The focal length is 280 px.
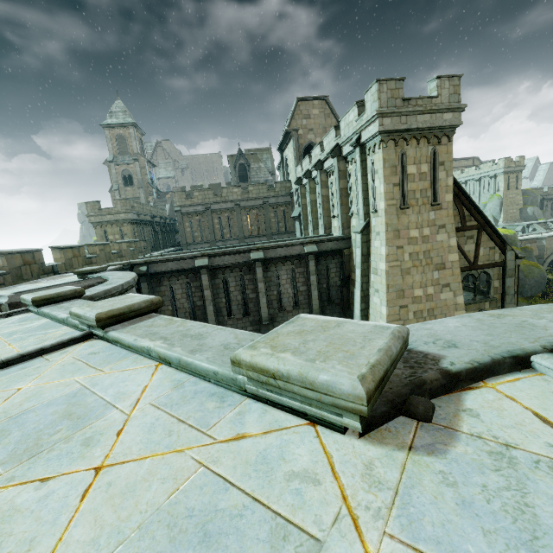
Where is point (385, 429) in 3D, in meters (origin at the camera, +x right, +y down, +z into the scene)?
(0.63, 0.88, 1.59)

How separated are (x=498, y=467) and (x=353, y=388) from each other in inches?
28.7

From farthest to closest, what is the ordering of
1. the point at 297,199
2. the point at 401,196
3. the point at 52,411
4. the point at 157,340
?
the point at 297,199
the point at 401,196
the point at 157,340
the point at 52,411

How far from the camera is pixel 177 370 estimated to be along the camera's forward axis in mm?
2594

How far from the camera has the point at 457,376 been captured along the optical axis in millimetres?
1849

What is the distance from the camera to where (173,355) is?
2602mm

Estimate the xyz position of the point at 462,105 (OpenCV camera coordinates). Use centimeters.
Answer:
(826, -757, 1227)

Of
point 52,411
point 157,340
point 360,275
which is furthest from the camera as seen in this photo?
point 360,275

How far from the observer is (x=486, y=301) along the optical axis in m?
16.9

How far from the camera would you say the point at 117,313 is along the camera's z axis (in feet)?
12.0

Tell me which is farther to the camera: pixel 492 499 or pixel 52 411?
pixel 52 411

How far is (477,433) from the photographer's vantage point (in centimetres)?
149

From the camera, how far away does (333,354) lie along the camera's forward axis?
5.65 ft

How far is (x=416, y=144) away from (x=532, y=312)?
41.1ft

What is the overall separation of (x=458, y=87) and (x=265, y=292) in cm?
1354

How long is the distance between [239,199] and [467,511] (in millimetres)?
31460

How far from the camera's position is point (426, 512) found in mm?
1131

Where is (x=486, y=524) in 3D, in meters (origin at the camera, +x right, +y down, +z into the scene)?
(0.81, 0.96, 1.06)

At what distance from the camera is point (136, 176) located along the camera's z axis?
4906 centimetres

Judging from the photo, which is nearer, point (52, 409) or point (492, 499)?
point (492, 499)

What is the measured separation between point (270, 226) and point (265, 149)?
31.1m

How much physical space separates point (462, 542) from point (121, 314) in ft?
12.7

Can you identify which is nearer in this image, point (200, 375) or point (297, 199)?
point (200, 375)
